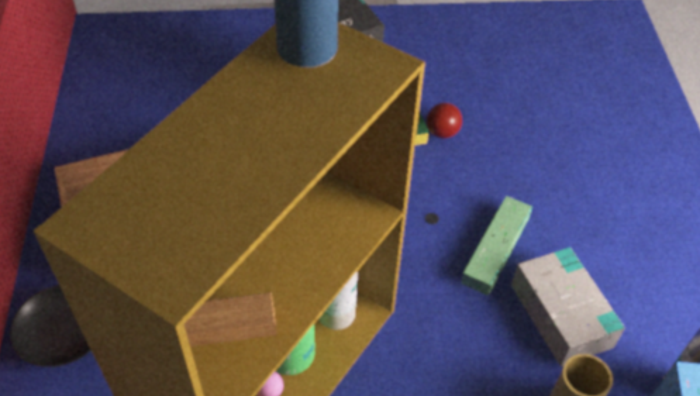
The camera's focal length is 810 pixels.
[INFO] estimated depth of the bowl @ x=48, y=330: 1.25 metres
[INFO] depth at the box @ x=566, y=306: 1.23 metres
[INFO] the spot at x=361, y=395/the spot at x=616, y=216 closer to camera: the spot at x=361, y=395
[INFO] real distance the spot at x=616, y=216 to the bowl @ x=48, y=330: 0.96 metres
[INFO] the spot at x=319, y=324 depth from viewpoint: 1.26 metres
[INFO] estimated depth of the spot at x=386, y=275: 1.21 metres
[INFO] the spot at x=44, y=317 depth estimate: 1.26 metres
